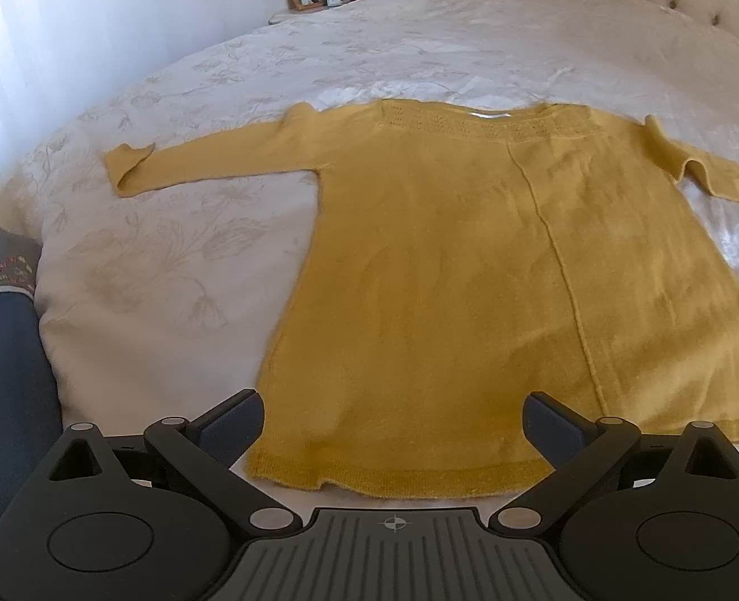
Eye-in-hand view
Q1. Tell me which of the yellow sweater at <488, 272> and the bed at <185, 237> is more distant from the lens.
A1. the bed

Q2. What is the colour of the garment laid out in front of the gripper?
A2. Mustard yellow

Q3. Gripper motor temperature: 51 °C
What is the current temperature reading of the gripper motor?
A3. 51 °C

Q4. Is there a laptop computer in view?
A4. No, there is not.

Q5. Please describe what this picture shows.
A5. A long-sleeved knit garment is spread out on a bed with a pale, floral-patterned cover, with the dark jaws of a gripper visible in the foreground.

